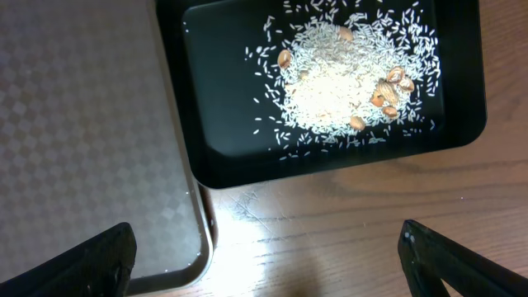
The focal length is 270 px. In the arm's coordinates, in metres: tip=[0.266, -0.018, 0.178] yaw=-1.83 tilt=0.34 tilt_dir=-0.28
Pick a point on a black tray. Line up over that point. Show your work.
Black tray: pixel (233, 161)
Where the gripper would land: (261, 164)
Offset right in the picture ~ -0.029 m
Offset up in the picture ~ 0.003 m
Picture right, in the arm's axes = (cos(yaw), sin(yaw)) = (cos(-1.83), sin(-1.83)) = (-0.256, -0.967)
Picture up, in the arm's axes = (-sin(yaw), cos(yaw)) = (0.967, -0.256)
Move = offset right * picture right + offset up * picture up = -0.029 * (-0.256, -0.967) + 0.003 * (0.967, -0.256) = (0.010, 0.027) m
Target = tip + move = (0.266, -0.018) + (0.010, 0.027) = (0.276, 0.009) m
Length of the move = sqrt(0.010**2 + 0.027**2) = 0.029 m
Lined up before moving (within 0.02 m)? 0.029 >= 0.02, so no
